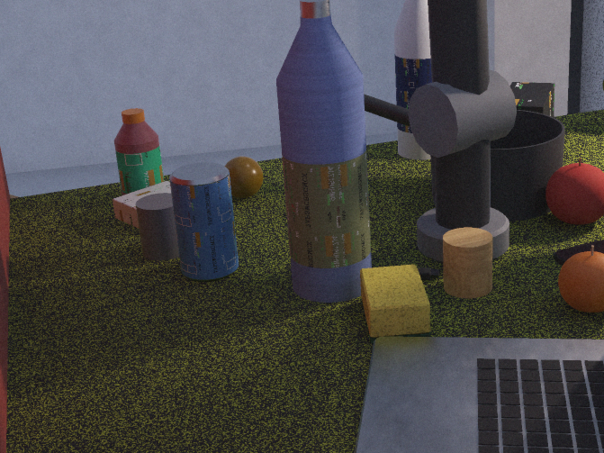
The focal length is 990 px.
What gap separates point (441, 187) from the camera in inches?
43.49

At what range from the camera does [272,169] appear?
56.89 inches

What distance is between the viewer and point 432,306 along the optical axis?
1.02m

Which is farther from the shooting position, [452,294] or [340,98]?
[452,294]

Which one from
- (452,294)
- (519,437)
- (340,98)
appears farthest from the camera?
(452,294)

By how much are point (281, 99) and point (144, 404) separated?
0.33m

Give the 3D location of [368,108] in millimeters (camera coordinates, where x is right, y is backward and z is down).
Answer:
(91, -1345, -161)

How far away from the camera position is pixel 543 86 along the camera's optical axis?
1.47 metres

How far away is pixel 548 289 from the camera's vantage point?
3.405ft

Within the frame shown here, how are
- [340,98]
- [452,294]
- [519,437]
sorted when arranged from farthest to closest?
1. [452,294]
2. [340,98]
3. [519,437]

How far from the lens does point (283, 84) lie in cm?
97.3

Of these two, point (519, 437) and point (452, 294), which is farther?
point (452, 294)

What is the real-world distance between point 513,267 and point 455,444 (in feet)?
1.17

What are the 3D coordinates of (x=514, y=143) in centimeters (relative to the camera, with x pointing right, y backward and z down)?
(28.8, -133.1, -11.2)

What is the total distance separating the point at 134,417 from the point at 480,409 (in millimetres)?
300

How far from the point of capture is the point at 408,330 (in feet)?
3.13

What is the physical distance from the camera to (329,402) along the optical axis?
2.858 feet

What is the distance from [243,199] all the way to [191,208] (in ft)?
0.89

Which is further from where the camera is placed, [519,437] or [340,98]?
[340,98]

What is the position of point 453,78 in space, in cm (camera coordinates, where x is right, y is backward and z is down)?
(16.1, -104.5, -15.7)

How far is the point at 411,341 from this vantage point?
934 millimetres

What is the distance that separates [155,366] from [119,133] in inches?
18.58

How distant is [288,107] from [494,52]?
1657 mm
